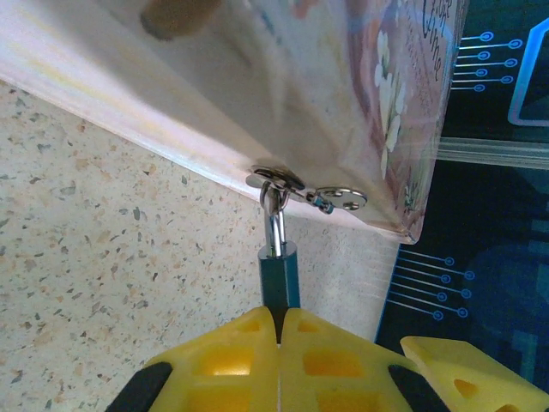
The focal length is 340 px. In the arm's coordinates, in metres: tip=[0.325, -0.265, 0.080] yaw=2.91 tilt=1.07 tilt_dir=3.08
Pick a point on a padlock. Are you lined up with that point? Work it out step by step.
Padlock: pixel (280, 279)
Going straight down, the gripper lands at: (122, 268)
Gap right in the picture: about 0.002 m
Gap up in the picture: about 0.015 m, after correcting for the viewing angle (in raw pixels, the point is below the landing spot)
Picture right, in the arm's axes = (cos(yaw), sin(yaw)) = (cos(2.91), sin(2.91)) = (-0.973, 0.230)
Picture up, in the arm's axes = (-sin(yaw), cos(yaw)) = (-0.230, -0.973)
Move = gap right * picture right + gap up * picture up = 0.002 * (-0.973, 0.230) + 0.015 * (-0.230, -0.973) = (-0.005, -0.014) m
Goal = tip + move = (0.325, -0.265) + (-0.005, -0.014) = (0.320, -0.279) m
Distance to move = sqrt((-0.005)^2 + (-0.014)^2) = 0.015 m
Lined up (within 0.02 m)? 0.015 < 0.02, so yes
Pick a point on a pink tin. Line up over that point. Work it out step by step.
Pink tin: pixel (257, 77)
Going straight down, the gripper lands at: (122, 268)
Gap right in the picture: about -0.022 m, after correcting for the viewing angle (in raw pixels, the point is right of the landing spot)
Gap up in the picture: about 0.065 m
Picture right, in the arm's axes = (cos(yaw), sin(yaw)) = (cos(2.91), sin(2.91)) = (-0.973, 0.230)
Picture up, in the arm's axes = (-sin(yaw), cos(yaw)) = (-0.230, -0.973)
Move = gap right * picture right + gap up * picture up = -0.022 * (-0.973, 0.230) + 0.065 * (-0.230, -0.973) = (0.006, -0.068) m
Goal = tip + move = (0.325, -0.265) + (0.006, -0.068) = (0.331, -0.333) m
Distance to move = sqrt(0.006^2 + (-0.068)^2) = 0.068 m
Lined up before the move (within 0.02 m)? 0.068 >= 0.02, so no
